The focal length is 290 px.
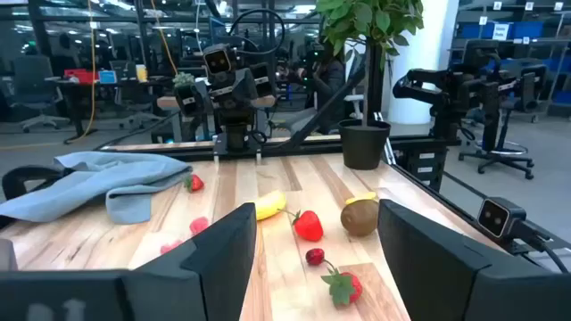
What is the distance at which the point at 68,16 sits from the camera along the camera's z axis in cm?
404.4

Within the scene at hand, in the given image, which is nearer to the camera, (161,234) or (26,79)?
(161,234)

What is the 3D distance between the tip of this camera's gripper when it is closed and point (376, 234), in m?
0.352

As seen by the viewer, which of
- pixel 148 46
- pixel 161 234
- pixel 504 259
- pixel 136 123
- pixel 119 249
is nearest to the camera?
pixel 504 259

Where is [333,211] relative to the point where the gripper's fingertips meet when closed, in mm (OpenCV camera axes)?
(67, 64, 387)

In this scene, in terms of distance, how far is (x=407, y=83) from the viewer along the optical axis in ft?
2.704

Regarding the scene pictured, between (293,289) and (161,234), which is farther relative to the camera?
(161,234)

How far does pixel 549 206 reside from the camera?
91.71 inches

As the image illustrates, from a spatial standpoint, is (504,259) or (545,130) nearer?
(504,259)

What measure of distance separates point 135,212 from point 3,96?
18.338ft

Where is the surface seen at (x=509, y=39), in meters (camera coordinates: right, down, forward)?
(3.382, -1.893, 4.366)

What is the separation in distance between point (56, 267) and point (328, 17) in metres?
0.601

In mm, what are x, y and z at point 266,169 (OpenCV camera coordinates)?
(-52, 15, 684)

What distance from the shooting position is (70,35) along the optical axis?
4.108 metres

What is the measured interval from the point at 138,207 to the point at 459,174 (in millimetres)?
3228

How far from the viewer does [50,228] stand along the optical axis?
0.449m

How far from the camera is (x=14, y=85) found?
4229 millimetres

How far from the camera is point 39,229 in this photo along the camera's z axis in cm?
44.6

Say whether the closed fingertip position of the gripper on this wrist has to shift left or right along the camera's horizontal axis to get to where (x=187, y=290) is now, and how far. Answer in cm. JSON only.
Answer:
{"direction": "left", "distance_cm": 2.9}

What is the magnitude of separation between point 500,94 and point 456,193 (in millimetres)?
2120

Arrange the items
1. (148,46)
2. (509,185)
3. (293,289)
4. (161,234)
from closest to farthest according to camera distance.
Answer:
(293,289) < (161,234) < (509,185) < (148,46)

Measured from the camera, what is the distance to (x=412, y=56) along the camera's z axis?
422.4 centimetres

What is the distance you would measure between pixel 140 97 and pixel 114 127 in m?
0.668

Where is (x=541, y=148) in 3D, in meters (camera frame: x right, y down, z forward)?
(3.337, -0.198, 3.776)

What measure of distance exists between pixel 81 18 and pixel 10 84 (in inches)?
57.77

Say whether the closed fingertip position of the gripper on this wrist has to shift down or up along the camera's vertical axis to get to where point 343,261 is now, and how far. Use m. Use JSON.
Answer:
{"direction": "down", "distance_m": 0.108}

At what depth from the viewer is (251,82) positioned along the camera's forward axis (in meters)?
0.553
